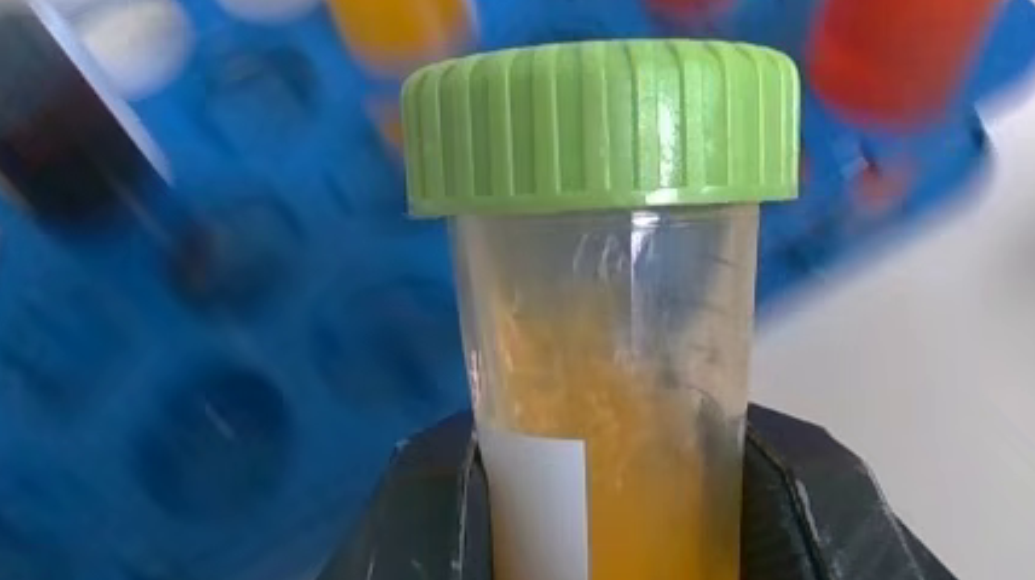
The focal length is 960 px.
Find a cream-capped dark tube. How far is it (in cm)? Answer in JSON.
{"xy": [598, 175], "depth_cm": 7.3}
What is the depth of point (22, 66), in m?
0.154
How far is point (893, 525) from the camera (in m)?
0.071
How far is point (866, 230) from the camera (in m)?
0.220
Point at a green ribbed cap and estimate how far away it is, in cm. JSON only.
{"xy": [593, 122], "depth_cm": 7.2}
